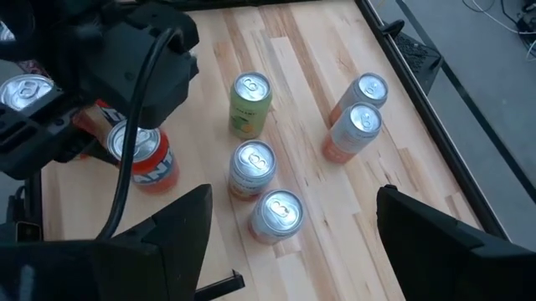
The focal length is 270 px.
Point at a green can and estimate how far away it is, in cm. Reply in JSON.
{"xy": [249, 102], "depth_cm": 40.4}
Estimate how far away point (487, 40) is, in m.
2.261
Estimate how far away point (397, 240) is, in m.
0.090
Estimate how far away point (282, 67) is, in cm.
58.8
